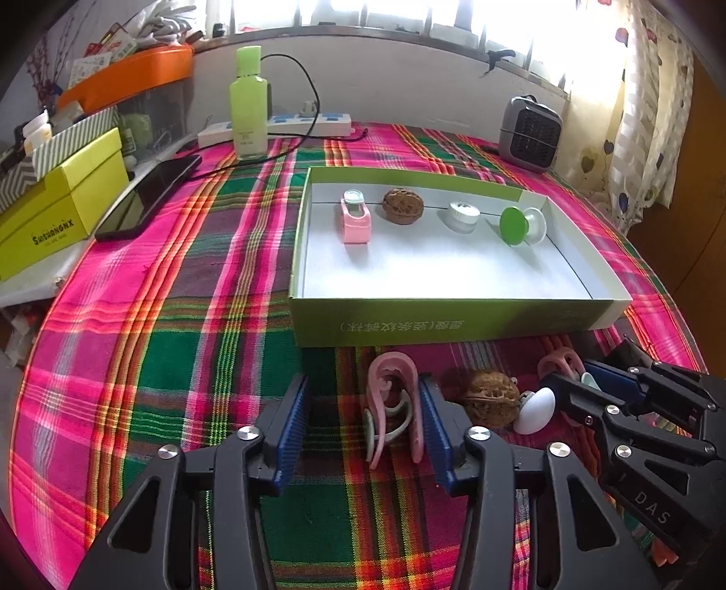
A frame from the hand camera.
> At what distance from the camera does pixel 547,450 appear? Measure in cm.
6.4 cm
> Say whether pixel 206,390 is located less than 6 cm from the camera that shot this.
no
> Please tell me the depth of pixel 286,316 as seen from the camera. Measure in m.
0.150 m
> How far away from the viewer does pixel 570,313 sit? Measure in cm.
13.7 cm
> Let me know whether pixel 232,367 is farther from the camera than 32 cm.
no
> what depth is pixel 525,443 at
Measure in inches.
4.4 in
